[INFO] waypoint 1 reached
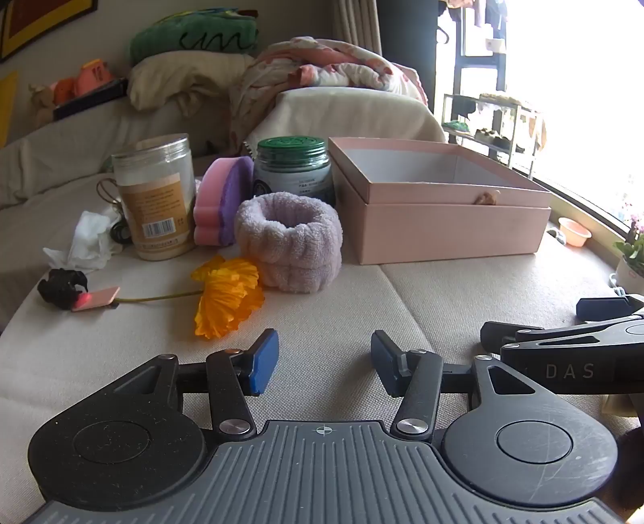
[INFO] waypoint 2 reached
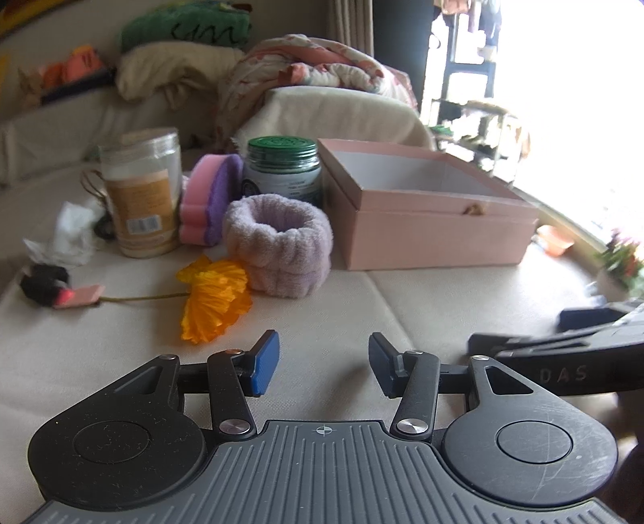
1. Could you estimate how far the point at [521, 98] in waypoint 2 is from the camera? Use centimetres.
183.8 centimeters
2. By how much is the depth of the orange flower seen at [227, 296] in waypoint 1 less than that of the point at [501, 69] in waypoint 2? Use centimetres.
172.1 centimeters
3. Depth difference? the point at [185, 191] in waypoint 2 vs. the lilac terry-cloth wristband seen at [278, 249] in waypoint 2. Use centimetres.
5.4 centimeters
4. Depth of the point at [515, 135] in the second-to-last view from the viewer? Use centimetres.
162.0 centimeters
